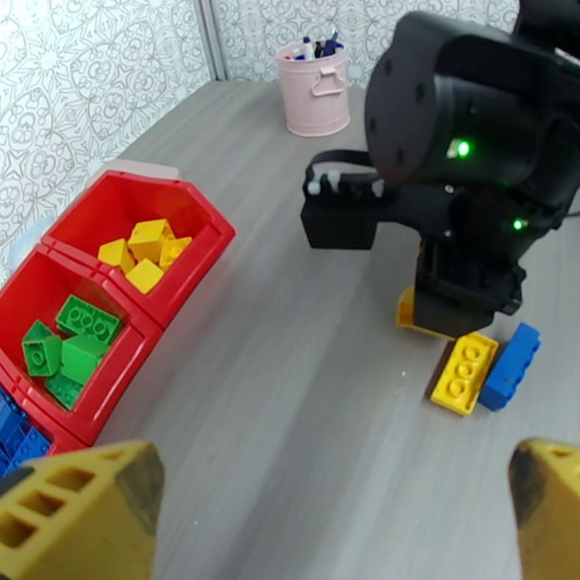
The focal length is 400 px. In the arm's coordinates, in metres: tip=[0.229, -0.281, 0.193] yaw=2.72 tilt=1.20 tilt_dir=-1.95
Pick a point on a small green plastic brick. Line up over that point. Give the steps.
Small green plastic brick: pixel (85, 351)
Where the gripper would land: (357, 530)
Error right in the image: about -0.216 m
Error up in the image: about 0.116 m
Image right, in the arm's axes = (cos(yaw), sin(yaw)) = (cos(2.72), sin(2.72)) = (-0.912, 0.409)
Image up, in the arm's axes = (-sin(yaw), cos(yaw)) = (-0.409, -0.912)
Move = error right * image right + error up * image up = -0.216 * (-0.912, 0.409) + 0.116 * (-0.409, -0.912) = (0.150, -0.194) m
New position = tip + move = (0.229, -0.281) + (0.150, -0.194) = (0.379, -0.475) m
Length of the move = sqrt(0.150^2 + (-0.194)^2) = 0.245 m
Lined up to begin with (within 0.02 m)? 0.245 >= 0.02, so no
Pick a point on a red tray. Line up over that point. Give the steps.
Red tray: pixel (122, 197)
Where the gripper would land: (357, 530)
Error right in the image: about -0.253 m
Error up in the image: about 0.318 m
Image right, in the arm's axes = (cos(yaw), sin(yaw)) = (cos(2.72), sin(2.72)) = (-0.912, 0.409)
Image up, in the arm's axes = (-sin(yaw), cos(yaw)) = (-0.409, -0.912)
Move = error right * image right + error up * image up = -0.253 * (-0.912, 0.409) + 0.318 * (-0.409, -0.912) = (0.101, -0.393) m
New position = tip + move = (0.229, -0.281) + (0.101, -0.393) = (0.330, -0.674) m
Length of the move = sqrt(0.101^2 + (-0.393)^2) = 0.406 m
Lined up to begin with (within 0.02 m)? 0.406 >= 0.02, so no
